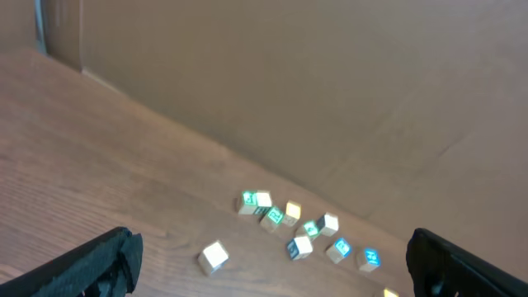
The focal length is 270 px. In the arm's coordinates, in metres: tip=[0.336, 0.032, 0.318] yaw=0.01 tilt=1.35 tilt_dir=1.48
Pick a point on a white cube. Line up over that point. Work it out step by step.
White cube: pixel (213, 256)
Spot straight below the gripper: below the picture
Gap right in the picture ≈ 0.060 m
Gap up in the picture ≈ 0.150 m
Picture right, in the arm's axes = (cos(yaw), sin(yaw)) = (cos(0.01), sin(0.01)) = (1.000, 0.010)
Picture up, in the arm's axes = (-sin(yaw), cos(yaw)) = (-0.010, 1.000)
Move = gap right · picture right + gap up · picture up = 0.060 · (1.000, 0.010) + 0.150 · (-0.010, 1.000) = (0.058, 0.151) m
New position = tip + move = (0.336, 0.032) + (0.058, 0.151) = (0.394, 0.183) m
Distance to move = √(0.058² + 0.151²) = 0.162 m
Lined up already (within 0.02 m)? 0.162 ≥ 0.02, so no
